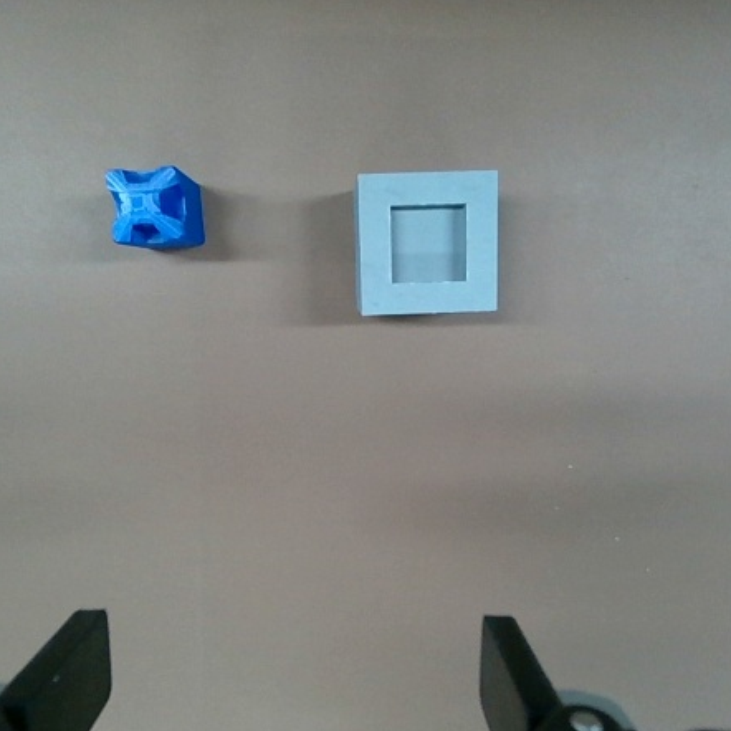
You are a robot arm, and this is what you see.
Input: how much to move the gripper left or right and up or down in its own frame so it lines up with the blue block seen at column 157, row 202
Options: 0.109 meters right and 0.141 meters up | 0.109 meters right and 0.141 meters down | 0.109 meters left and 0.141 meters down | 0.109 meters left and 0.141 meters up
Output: 0.109 meters left and 0.141 meters up
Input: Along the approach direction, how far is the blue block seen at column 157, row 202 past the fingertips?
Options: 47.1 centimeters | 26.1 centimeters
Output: 26.1 centimeters
